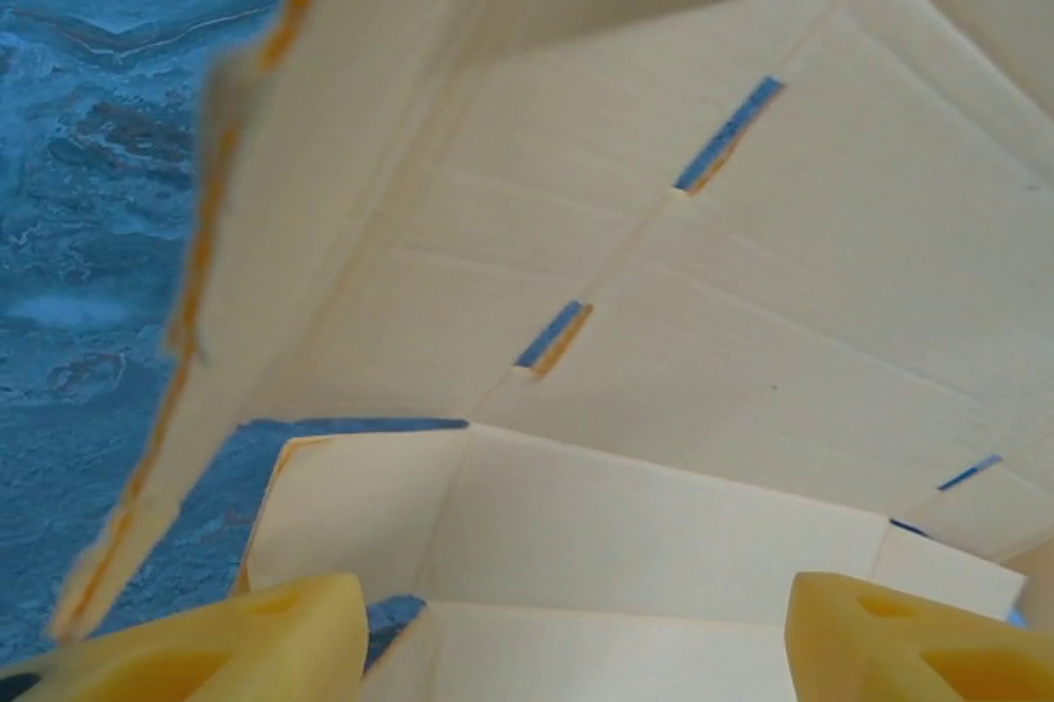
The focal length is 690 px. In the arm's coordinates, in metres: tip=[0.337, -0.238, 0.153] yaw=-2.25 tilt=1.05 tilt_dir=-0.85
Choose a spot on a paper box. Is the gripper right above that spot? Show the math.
Paper box: at (788, 178)
Spot straight below the gripper: (486, 678)
Error right in the image: about 0.022 m
Error up in the image: about 0.057 m
Image right, in the arm's axes = (cos(yaw), sin(yaw)) = (cos(-2.25), sin(-2.25)) = (-0.628, -0.778)
Image up, in the arm's axes = (-sin(yaw), cos(yaw)) = (0.778, -0.628)
Move = error right * image right + error up * image up = 0.022 * (-0.628, -0.778) + 0.057 * (0.778, -0.628) = (0.031, -0.053) m
Goal = tip + move = (0.337, -0.238) + (0.031, -0.053) = (0.368, -0.291) m
Distance to move = sqrt(0.031^2 + (-0.053)^2) = 0.061 m
Lined up (within 0.02 m)? 0.061 >= 0.02, so no
